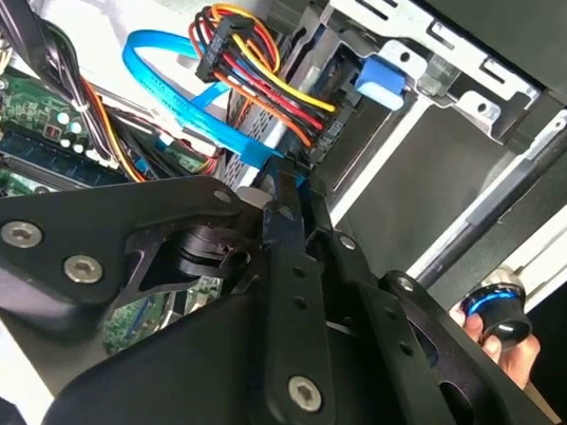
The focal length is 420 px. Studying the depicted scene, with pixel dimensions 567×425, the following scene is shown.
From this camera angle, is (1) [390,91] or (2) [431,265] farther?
(2) [431,265]

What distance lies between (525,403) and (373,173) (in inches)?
3.76

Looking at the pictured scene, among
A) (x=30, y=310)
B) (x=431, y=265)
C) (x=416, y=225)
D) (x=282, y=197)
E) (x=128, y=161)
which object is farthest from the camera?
(x=128, y=161)

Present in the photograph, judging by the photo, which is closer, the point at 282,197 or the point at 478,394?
the point at 478,394

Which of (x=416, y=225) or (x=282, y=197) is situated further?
(x=416, y=225)

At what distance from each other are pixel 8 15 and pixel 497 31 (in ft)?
0.55

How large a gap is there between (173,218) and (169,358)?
35mm

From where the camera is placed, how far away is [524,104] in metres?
0.14

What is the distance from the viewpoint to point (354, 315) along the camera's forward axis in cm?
9.7

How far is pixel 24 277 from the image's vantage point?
6.1 centimetres

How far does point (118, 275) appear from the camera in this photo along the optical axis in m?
0.07

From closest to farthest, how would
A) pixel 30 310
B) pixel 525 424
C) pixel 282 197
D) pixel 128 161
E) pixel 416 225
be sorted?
pixel 30 310 < pixel 525 424 < pixel 282 197 < pixel 416 225 < pixel 128 161

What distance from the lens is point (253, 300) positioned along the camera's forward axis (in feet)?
0.28

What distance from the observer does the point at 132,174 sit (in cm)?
26.0

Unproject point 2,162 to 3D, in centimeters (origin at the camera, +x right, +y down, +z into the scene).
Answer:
(-19.7, -3.5, 28.1)

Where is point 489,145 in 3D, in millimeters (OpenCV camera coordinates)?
(86, -28, 179)

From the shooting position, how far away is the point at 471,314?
0.41 metres

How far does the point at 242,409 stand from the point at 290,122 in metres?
0.11

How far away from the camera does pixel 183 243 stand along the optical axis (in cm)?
10.4

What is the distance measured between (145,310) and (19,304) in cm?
32.4

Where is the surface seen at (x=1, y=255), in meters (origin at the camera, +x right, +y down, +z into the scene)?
(-0.043, 0.007, 0.061)

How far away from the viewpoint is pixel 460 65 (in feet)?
0.43
